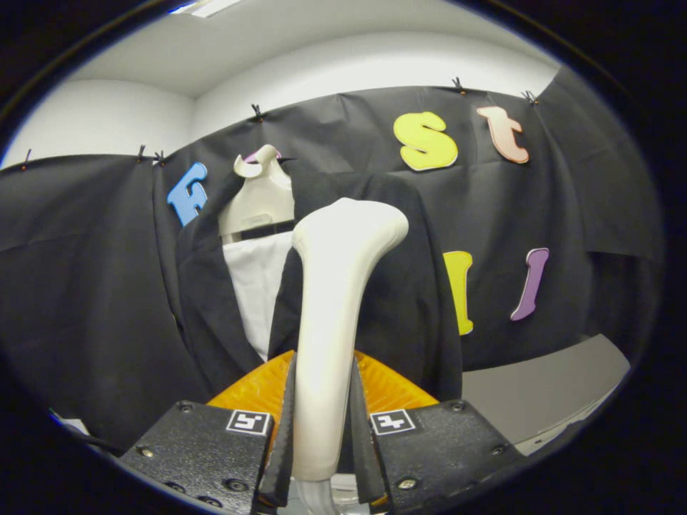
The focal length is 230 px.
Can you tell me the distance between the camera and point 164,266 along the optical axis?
30.03 inches

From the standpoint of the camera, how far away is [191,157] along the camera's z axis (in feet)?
2.493

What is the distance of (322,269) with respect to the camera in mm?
133

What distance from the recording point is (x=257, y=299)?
0.281 m

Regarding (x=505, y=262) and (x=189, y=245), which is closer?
(x=189, y=245)

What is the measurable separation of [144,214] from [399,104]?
3.695 ft

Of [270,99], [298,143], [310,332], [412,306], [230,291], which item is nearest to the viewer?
[310,332]

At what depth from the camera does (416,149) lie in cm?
62.1

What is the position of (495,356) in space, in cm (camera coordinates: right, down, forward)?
(56.9, 40.8, 62.7)

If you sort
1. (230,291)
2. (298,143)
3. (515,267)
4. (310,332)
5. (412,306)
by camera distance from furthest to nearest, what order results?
(298,143)
(515,267)
(230,291)
(412,306)
(310,332)

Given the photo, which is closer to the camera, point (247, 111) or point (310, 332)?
point (310, 332)

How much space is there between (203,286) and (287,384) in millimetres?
248

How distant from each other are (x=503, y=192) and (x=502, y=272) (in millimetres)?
289

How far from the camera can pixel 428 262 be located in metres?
0.256

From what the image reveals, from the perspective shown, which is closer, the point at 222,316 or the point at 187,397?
the point at 222,316

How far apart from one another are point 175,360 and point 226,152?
1.044 metres

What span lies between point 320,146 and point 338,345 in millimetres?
757

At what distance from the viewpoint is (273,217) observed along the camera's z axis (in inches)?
11.52

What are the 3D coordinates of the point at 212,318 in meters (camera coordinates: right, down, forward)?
(-0.178, 0.096, 0.267)

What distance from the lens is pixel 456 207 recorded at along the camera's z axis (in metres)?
0.619

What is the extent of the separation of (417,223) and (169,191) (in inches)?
41.36

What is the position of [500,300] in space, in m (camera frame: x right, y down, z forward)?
(0.518, 0.158, 0.612)

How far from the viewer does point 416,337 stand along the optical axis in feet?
0.797
